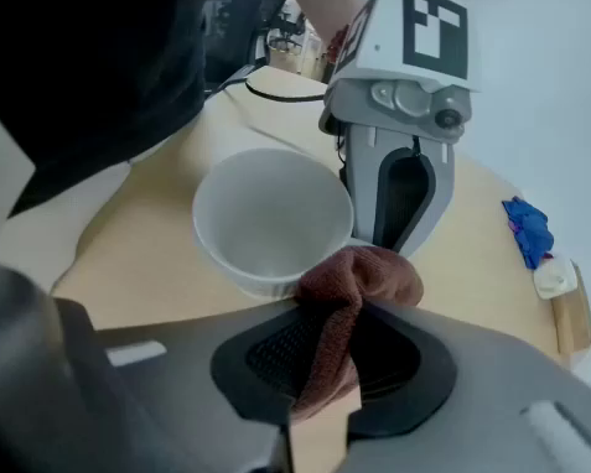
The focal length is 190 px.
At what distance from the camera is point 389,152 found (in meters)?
0.107

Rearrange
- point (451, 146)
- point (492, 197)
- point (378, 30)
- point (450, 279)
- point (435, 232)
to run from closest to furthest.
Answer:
point (378, 30) < point (451, 146) < point (450, 279) < point (435, 232) < point (492, 197)

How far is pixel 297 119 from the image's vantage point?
29.5 centimetres

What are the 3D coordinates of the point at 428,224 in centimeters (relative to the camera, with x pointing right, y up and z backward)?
(10.2, 0.6, -12.2)

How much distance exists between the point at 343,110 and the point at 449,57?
0.249 feet

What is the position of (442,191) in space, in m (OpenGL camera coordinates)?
(0.111, 0.031, -0.110)

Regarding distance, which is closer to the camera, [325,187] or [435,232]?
[325,187]

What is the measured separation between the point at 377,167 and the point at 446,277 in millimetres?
213

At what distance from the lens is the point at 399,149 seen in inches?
4.17

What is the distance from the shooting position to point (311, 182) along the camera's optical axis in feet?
0.436

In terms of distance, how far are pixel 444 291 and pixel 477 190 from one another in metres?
0.327

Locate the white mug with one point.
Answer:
[271,213]

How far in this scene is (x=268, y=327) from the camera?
0.075m

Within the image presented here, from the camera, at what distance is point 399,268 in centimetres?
12.1

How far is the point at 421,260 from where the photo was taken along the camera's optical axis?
21.7cm

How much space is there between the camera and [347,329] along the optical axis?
9.2cm

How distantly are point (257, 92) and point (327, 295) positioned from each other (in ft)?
1.305

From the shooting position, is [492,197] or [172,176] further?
[492,197]
